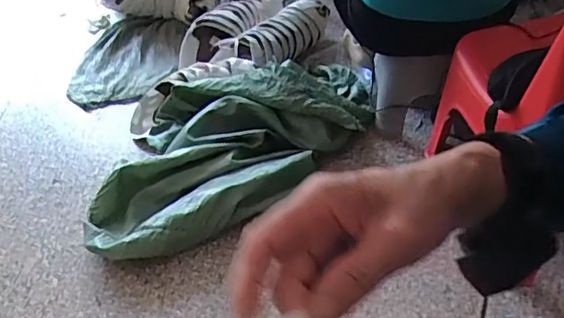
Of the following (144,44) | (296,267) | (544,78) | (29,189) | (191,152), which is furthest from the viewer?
(144,44)

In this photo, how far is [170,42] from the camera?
5.824 ft

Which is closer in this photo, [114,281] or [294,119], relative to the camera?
[114,281]

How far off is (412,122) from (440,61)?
0.530 feet

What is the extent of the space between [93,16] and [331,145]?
114.1 centimetres

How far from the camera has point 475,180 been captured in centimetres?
30.5

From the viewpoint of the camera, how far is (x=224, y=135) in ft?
4.060

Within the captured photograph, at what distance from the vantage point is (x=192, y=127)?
1.262m

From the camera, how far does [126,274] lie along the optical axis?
1.124 metres

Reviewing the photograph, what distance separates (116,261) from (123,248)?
54mm

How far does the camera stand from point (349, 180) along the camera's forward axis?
28.3 centimetres

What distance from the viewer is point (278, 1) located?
5.410ft

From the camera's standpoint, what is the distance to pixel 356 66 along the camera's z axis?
1511 millimetres

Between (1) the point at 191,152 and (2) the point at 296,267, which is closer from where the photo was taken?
(2) the point at 296,267

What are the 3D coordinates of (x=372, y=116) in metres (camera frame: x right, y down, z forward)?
(0.222, -0.104, 1.309)

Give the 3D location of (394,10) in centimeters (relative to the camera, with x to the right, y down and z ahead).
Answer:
(23.3, -30.8, 111.1)

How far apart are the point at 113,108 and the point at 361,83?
699mm

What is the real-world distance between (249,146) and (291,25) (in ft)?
1.676

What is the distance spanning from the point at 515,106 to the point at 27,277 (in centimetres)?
102.0

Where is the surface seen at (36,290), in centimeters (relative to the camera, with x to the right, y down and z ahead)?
(-51.4, 27.4, 112.3)

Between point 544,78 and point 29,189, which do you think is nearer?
point 544,78

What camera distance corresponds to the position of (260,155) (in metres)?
1.222

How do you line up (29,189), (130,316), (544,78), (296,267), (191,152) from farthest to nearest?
(29,189) > (191,152) > (130,316) > (544,78) > (296,267)
